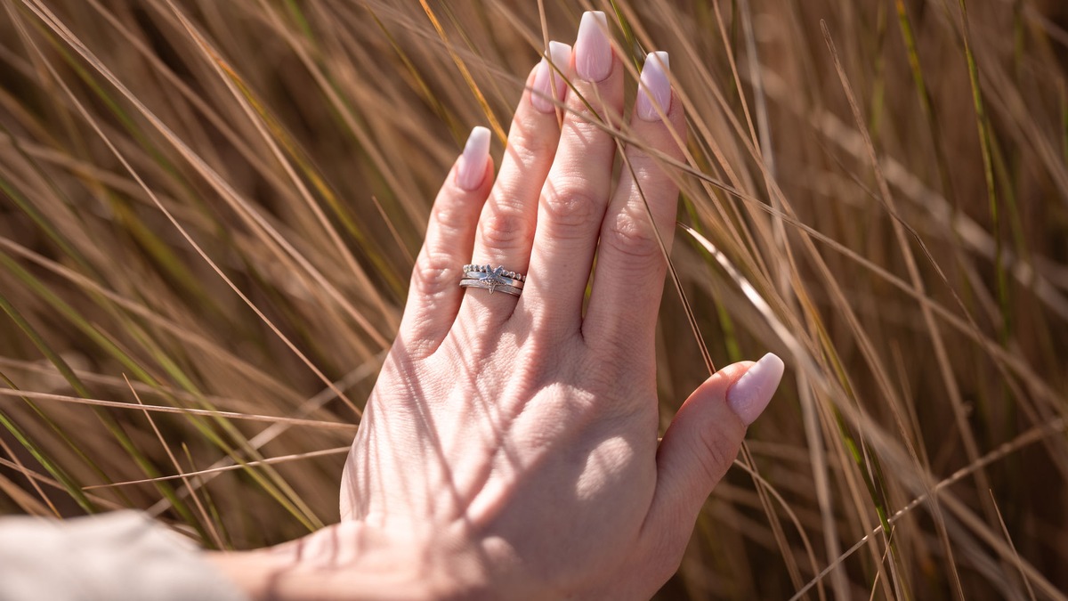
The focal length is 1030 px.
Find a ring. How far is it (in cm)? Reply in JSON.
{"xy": [492, 280], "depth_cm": 31.1}
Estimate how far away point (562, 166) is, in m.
0.306
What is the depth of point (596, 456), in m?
0.281
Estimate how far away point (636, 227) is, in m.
0.294
